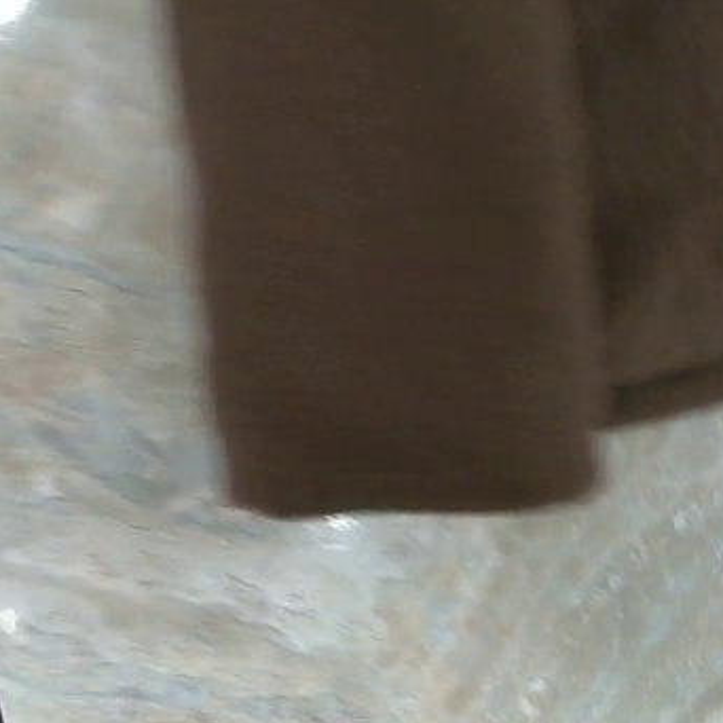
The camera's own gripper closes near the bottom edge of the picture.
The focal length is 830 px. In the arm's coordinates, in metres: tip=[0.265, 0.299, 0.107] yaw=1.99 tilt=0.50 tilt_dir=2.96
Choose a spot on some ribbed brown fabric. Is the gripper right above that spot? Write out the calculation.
Ribbed brown fabric: at (645, 159)
Going straight down, the gripper lands at: (259, 523)
Offset right in the picture ~ 0.092 m
Offset up in the picture ~ 0.086 m
Picture right, in the arm's axes = (cos(yaw), sin(yaw)) = (cos(1.99), sin(1.99)) = (-0.407, 0.913)
Picture up, in the arm's axes = (-sin(yaw), cos(yaw)) = (-0.913, -0.407)
Move = offset right * picture right + offset up * picture up = 0.092 * (-0.407, 0.913) + 0.086 * (-0.913, -0.407) = (-0.116, 0.049) m
New position = tip + move = (0.265, 0.299) + (-0.116, 0.049) = (0.149, 0.348) m
Distance to move = sqrt((-0.116)**2 + 0.049**2) = 0.126 m
Lined up (within 0.02 m)? 0.126 >= 0.02, so no
